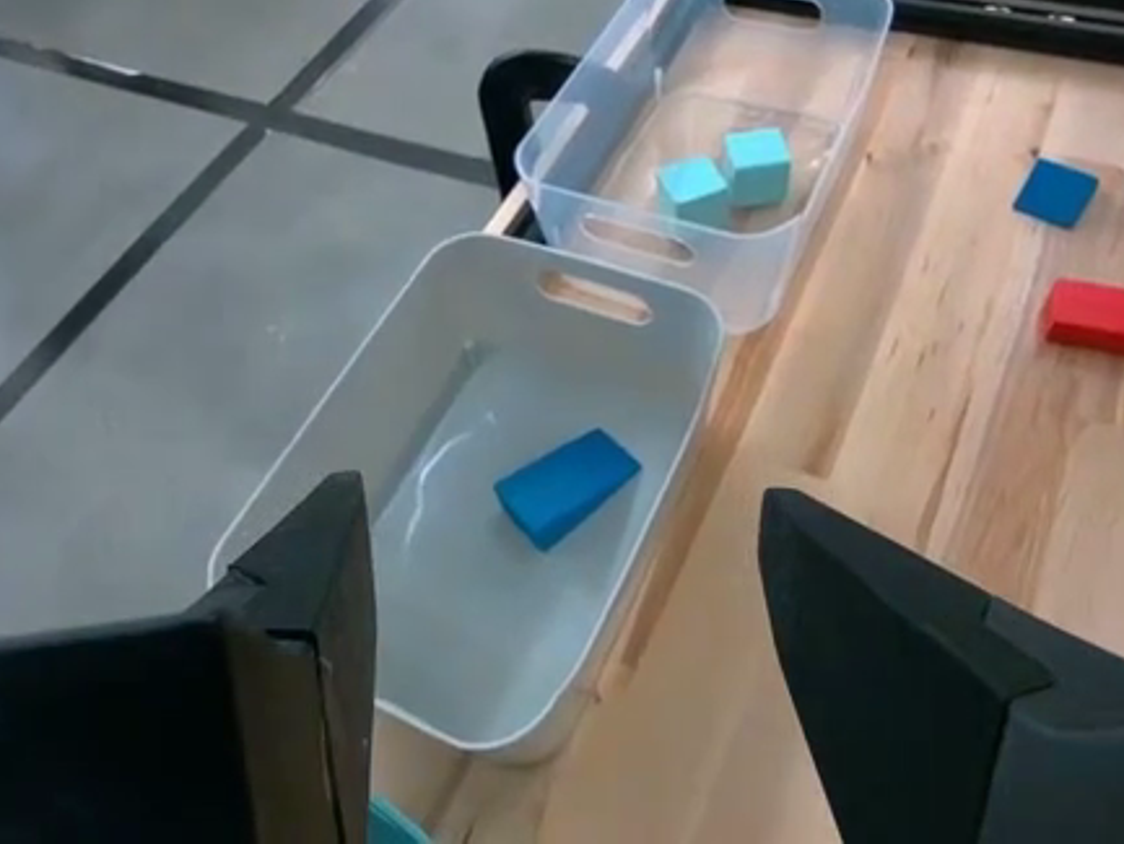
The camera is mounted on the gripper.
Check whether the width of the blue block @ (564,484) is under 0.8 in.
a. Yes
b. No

b.

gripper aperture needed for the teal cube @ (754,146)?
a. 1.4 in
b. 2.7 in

a.

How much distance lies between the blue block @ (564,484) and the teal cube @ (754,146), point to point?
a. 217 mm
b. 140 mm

a.

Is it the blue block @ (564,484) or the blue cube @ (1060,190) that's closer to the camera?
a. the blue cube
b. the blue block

b.

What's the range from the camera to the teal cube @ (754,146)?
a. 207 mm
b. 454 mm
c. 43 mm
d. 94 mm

b.

